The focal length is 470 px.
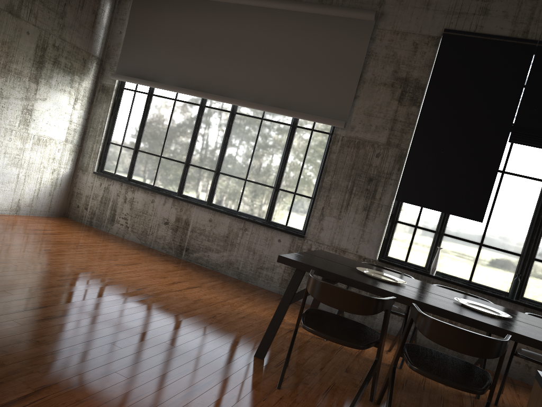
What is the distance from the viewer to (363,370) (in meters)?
4.95

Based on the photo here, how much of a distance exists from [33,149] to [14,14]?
2099 mm

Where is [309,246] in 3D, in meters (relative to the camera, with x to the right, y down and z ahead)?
(0.59, 0.43, 7.26)

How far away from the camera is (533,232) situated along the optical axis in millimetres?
6251

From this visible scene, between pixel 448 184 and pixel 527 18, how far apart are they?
242 centimetres

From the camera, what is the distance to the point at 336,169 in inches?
282

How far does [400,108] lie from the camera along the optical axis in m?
6.84

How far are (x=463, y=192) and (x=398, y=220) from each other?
38.2 inches

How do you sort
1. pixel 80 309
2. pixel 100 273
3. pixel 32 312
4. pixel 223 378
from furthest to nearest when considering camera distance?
1. pixel 100 273
2. pixel 80 309
3. pixel 32 312
4. pixel 223 378

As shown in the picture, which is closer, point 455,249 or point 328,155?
point 455,249

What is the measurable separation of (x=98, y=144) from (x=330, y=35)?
4.64 m

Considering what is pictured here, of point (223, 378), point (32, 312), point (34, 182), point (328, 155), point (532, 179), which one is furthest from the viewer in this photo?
point (34, 182)

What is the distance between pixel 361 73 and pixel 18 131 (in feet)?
18.0

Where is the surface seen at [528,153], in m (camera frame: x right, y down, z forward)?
(3.48, -0.87, 6.33)

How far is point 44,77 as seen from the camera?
771 cm

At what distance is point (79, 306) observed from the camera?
4.54 m

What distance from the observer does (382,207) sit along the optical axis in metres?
6.89

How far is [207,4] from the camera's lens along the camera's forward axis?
798cm

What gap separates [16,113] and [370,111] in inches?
218

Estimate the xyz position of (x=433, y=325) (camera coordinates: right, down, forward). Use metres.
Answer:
(1.19, 0.78, 3.44)

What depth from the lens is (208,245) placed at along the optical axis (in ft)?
25.9

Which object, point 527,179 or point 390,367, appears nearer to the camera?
point 390,367

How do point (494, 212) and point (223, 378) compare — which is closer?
point (223, 378)
